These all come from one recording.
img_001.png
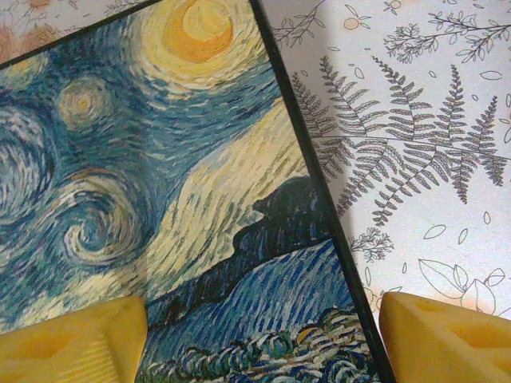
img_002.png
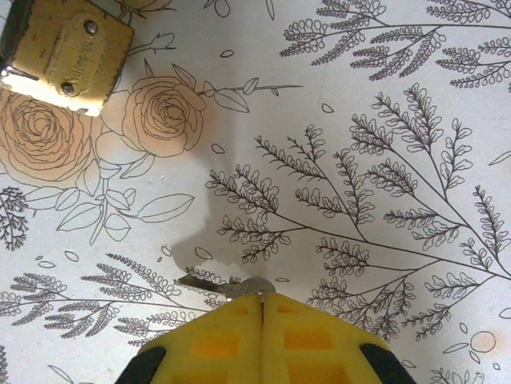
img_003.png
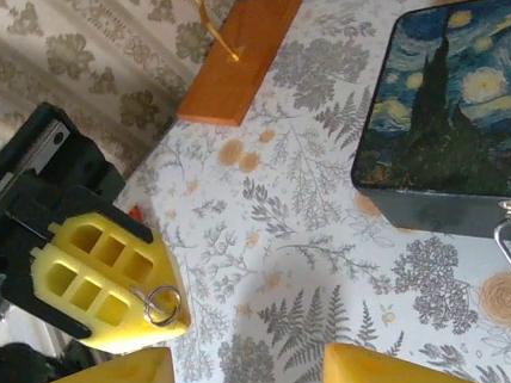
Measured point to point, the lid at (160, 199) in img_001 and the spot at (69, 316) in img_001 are 3.9 cm apart.
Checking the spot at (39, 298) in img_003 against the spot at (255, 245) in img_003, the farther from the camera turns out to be the spot at (255, 245) in img_003.
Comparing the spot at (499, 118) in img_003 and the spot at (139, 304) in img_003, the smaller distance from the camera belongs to the spot at (139, 304) in img_003.
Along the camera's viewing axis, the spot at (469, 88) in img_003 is 34.9 cm out.
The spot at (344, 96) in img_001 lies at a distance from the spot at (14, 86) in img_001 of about 15.8 cm.
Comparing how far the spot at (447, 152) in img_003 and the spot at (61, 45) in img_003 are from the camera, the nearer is the spot at (447, 152) in img_003.
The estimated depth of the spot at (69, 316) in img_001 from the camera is 7.7 cm.
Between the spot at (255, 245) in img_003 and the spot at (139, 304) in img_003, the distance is 33.5 cm.
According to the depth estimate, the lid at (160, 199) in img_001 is 9.7 cm from the camera.
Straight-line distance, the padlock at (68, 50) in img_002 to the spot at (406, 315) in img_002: 13.6 cm.
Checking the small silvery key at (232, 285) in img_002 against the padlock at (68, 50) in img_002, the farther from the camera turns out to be the small silvery key.
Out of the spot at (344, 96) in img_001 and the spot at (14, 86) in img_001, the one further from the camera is the spot at (344, 96) in img_001.
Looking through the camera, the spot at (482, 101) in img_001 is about 16.8 cm away.
